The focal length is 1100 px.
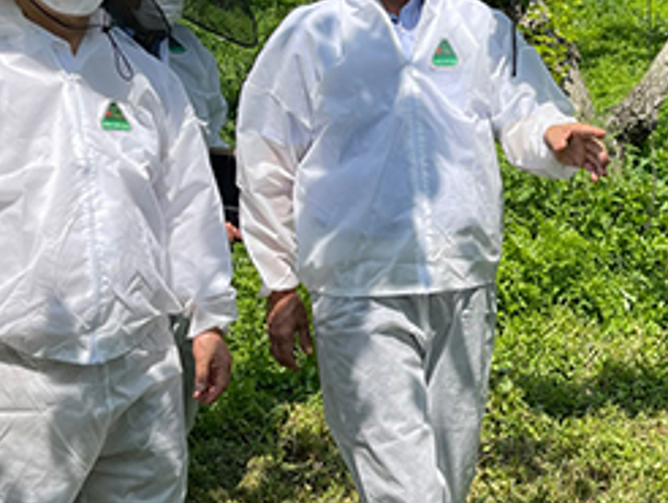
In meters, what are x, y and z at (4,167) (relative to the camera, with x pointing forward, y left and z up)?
(2.13, 0.60, 0.16)

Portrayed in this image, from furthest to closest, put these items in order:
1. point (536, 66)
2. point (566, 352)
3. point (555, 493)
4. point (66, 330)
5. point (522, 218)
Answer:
point (522, 218), point (566, 352), point (555, 493), point (536, 66), point (66, 330)

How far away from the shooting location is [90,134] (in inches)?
85.3

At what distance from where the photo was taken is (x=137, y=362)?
7.24ft

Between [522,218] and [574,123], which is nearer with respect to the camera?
[574,123]

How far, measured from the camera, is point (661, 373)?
13.1 ft

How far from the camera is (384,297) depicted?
7.74ft

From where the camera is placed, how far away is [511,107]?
2.49 metres

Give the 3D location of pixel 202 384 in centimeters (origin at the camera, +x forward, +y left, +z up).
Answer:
(242, 27, -28)

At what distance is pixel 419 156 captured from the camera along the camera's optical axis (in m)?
2.38

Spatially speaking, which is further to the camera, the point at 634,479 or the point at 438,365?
the point at 634,479

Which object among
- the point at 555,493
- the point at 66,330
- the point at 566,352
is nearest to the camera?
the point at 66,330

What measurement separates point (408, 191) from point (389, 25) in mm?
376

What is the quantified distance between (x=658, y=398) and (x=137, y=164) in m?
2.37

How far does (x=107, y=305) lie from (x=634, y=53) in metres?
10.3

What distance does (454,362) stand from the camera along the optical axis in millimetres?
2444

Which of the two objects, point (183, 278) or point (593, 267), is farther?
point (593, 267)

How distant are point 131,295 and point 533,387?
219 centimetres

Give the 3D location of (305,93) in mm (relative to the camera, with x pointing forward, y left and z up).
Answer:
(2466, 61, 352)

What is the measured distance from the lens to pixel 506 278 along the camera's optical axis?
4804 millimetres

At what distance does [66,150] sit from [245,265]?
347 centimetres

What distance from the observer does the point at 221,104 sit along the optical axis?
147 inches

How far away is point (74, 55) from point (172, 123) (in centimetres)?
25
